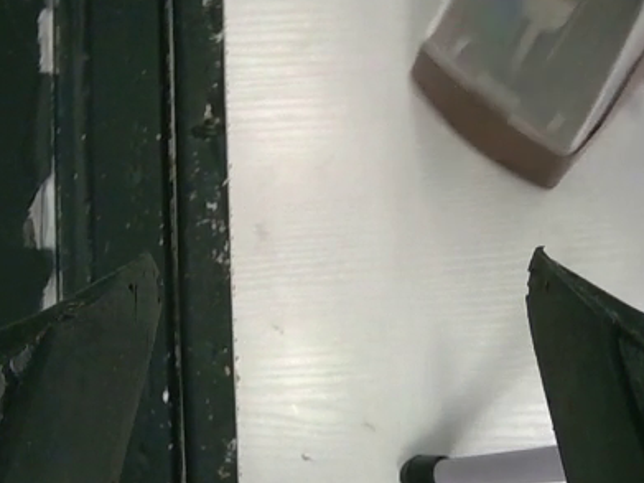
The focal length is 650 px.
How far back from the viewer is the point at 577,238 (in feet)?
1.022

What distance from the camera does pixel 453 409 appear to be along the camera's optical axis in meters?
0.324

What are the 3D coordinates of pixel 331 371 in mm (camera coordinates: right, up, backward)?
(6, -66, -336)

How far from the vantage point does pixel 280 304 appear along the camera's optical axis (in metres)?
0.340

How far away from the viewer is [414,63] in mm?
319

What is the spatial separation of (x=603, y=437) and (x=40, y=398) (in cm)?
8.6

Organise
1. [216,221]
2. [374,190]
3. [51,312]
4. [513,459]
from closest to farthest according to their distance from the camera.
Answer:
[51,312], [513,459], [374,190], [216,221]

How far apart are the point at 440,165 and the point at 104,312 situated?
9.06 inches

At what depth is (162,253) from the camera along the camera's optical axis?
1.162 ft

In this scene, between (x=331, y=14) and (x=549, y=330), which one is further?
(x=331, y=14)

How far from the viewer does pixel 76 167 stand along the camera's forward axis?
360 mm

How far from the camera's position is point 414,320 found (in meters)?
0.327

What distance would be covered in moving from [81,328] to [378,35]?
256 mm

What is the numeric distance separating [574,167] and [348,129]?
0.378 feet

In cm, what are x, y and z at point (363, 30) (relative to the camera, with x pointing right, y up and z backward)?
(2.2, 11.0, -32.9)

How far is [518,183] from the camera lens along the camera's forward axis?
0.316 m

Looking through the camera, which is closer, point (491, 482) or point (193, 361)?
point (491, 482)

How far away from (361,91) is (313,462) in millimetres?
191

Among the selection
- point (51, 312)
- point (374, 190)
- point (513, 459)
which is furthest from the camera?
point (374, 190)

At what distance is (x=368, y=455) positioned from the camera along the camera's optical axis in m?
0.333

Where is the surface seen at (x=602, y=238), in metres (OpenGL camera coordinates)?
(0.138, 0.001, -0.309)

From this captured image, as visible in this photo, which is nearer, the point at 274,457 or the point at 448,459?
the point at 448,459
